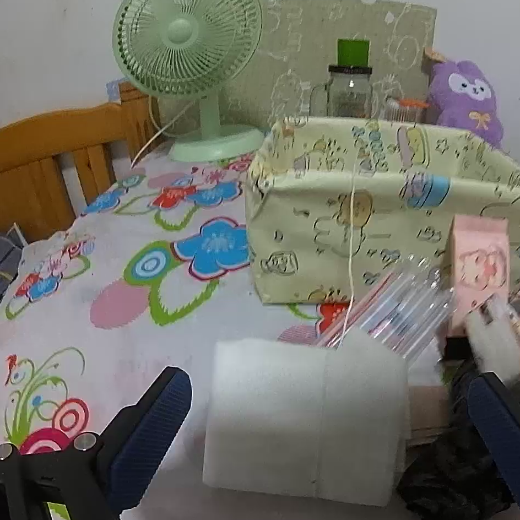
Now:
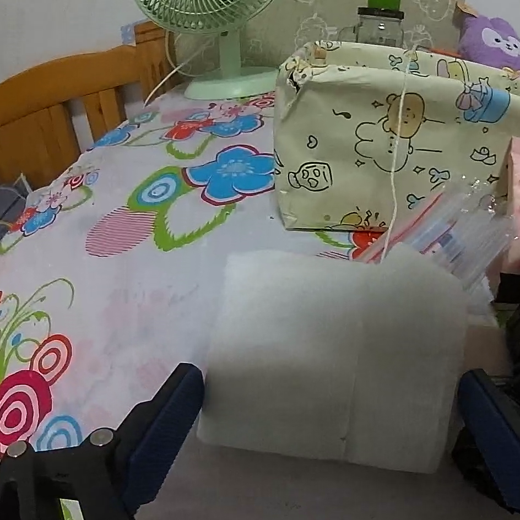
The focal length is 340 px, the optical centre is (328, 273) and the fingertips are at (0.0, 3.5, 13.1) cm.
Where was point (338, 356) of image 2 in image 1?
[306, 422]
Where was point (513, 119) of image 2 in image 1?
[454, 200]
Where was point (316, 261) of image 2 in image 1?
[286, 347]
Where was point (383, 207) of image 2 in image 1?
[344, 285]
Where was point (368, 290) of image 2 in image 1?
[326, 372]
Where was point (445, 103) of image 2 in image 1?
[390, 195]
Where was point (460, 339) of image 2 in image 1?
[401, 405]
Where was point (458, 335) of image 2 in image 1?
[399, 403]
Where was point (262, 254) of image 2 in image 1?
[244, 343]
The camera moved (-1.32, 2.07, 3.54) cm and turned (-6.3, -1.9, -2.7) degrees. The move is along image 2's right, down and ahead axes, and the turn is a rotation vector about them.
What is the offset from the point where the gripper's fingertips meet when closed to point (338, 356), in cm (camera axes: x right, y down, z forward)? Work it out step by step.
In image 1: (306, 422)
Lens distortion: too large to triangulate
Depth ≈ 10.6 cm
Right of the camera = (x - centre x) * depth / focal length = (338 - 328) * 10.6 / 340 = 0.3 cm
Down from the camera = (y - centre y) * depth / focal length = (356 - 273) * 10.6 / 340 = 2.6 cm
Offset = (right, down, depth) - fingertips = (0.3, 2.6, 10.6) - (0.0, 3.5, 13.1) = (0.3, -0.9, -2.5) cm
Between the fingers? maybe
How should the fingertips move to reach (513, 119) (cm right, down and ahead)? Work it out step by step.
In image 1: (454, 200)
Lens distortion: too large to triangulate
Depth ≈ 14.5 cm
Right of the camera ≈ 9.6 cm
Down from the camera ≈ -8.0 cm
Offset = (right, down, depth) - fingertips = (9.6, -8.0, 14.5) - (0.0, 3.5, 13.1) = (9.6, -11.5, 1.4) cm
Between the fingers? no
